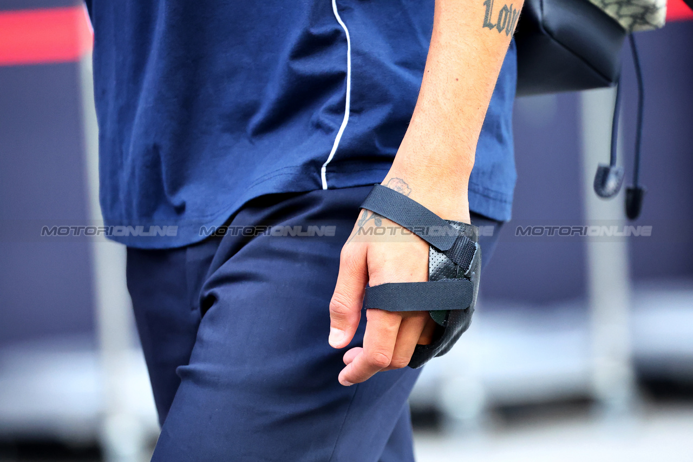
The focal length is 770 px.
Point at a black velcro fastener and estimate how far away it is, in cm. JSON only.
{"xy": [421, 296], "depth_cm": 59.9}
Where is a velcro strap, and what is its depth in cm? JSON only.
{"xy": [420, 223], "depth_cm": 60.7}
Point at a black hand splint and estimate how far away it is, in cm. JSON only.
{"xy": [442, 271], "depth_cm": 61.5}
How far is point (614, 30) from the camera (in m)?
0.879
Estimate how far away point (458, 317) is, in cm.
62.1
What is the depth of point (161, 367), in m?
0.853
